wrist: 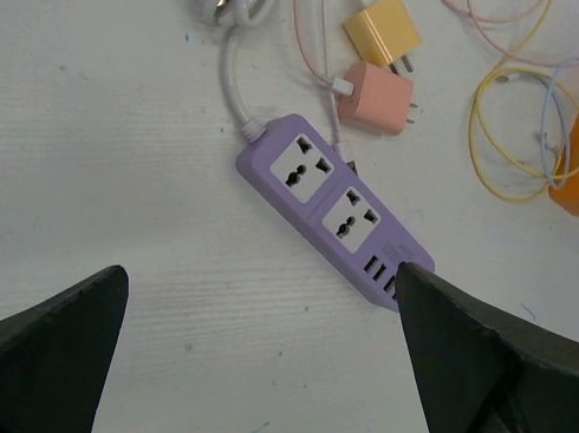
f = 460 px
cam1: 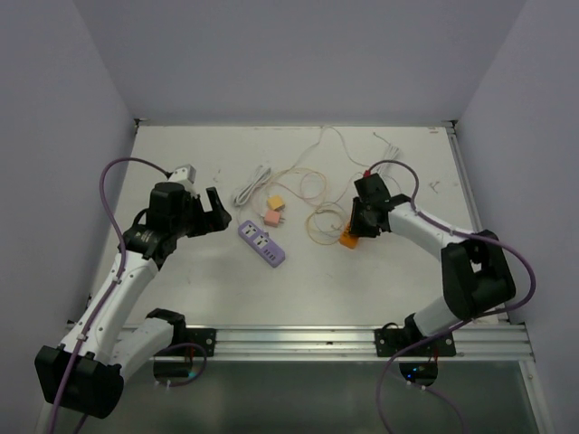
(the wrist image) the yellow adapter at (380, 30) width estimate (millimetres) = 44
